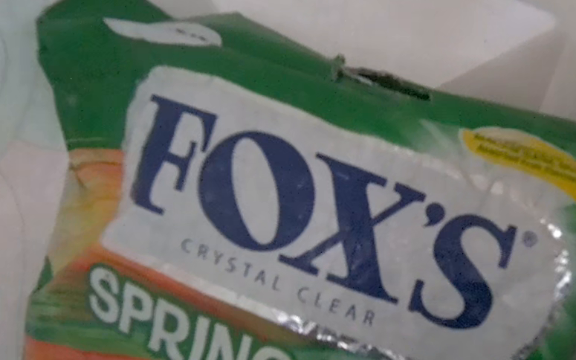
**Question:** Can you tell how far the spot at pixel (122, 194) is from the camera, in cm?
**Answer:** I'd estimate 10.8 centimeters.

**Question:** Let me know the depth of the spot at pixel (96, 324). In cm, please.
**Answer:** The spot at pixel (96, 324) sits about 11.3 centimeters away.

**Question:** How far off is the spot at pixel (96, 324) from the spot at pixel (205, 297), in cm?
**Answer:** That's roughly 2.6 centimeters.

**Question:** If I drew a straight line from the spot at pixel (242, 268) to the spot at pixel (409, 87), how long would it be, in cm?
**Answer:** Estimated: 4.5 centimeters.

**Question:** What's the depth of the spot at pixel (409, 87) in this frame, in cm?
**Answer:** Approximately 9.4 centimeters.

